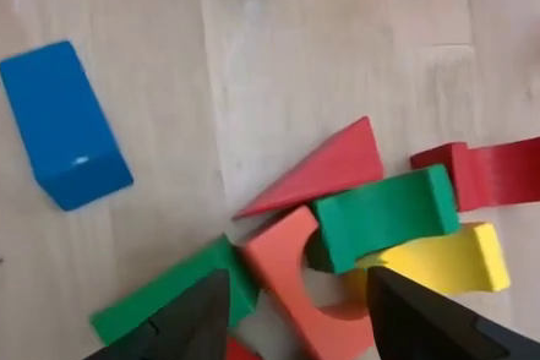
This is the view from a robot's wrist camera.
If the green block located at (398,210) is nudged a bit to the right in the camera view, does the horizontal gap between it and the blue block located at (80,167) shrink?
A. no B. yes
A
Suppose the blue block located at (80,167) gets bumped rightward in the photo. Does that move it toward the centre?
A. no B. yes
B
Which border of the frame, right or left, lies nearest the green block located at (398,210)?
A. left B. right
B
